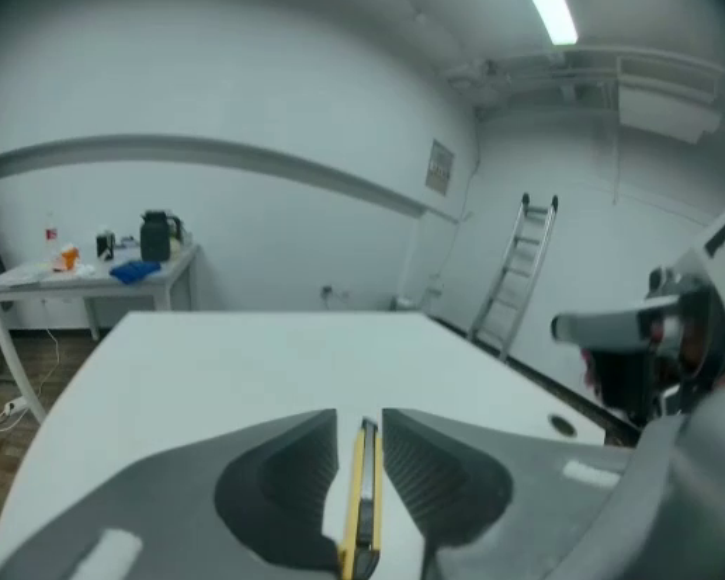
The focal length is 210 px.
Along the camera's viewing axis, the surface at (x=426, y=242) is 2.5 metres out.
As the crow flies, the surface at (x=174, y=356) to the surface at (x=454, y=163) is 3.0 metres.
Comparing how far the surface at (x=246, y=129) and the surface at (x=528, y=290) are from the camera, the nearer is the surface at (x=246, y=129).
